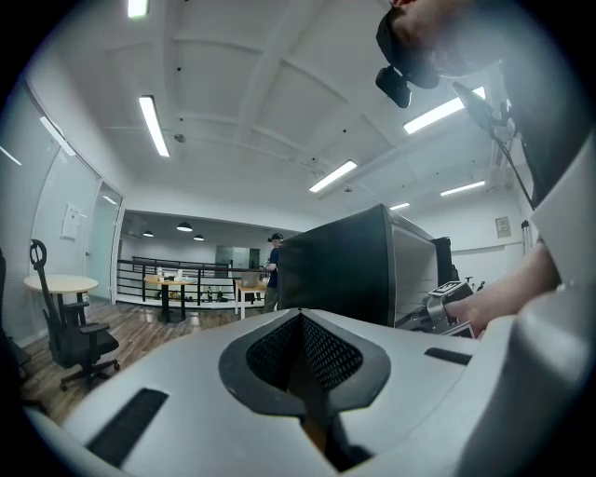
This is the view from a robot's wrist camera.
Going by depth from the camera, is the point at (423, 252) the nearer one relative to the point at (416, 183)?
Yep
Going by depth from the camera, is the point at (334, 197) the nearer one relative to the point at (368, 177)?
Nope
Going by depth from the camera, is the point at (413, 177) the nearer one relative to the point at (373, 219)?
Nope
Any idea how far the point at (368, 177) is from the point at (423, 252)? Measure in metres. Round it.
3.8 metres
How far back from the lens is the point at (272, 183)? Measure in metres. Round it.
3.7 metres
